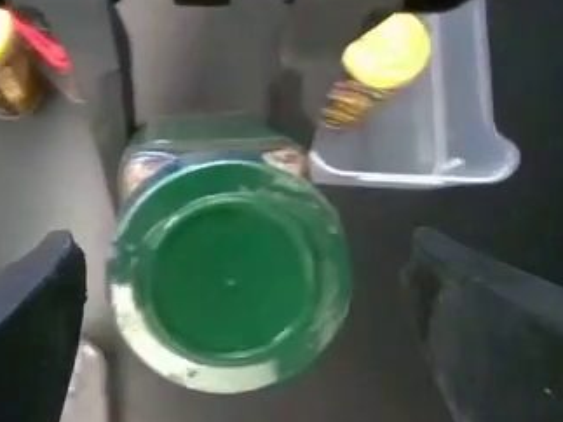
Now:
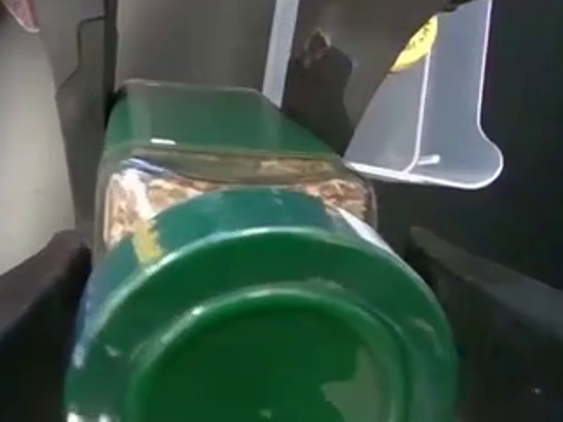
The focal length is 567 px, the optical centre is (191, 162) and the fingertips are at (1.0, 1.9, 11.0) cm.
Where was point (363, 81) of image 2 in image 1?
[315, 89]
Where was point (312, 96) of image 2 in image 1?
[281, 106]
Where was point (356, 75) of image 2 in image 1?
[308, 85]
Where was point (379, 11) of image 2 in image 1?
[317, 35]
